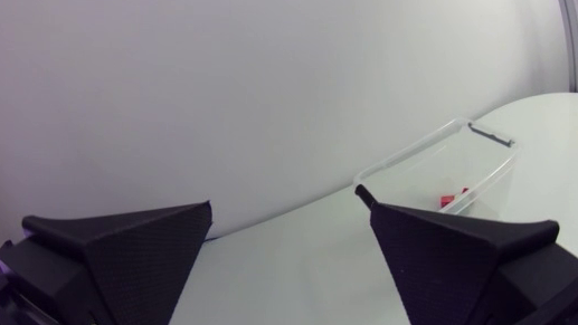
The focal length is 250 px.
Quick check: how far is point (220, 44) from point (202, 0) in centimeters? 12.3
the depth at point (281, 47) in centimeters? 56.4
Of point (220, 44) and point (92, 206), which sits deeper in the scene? point (92, 206)
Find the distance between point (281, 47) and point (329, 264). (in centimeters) 51.4
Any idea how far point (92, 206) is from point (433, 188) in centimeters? 106.6
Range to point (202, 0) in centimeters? 49.1
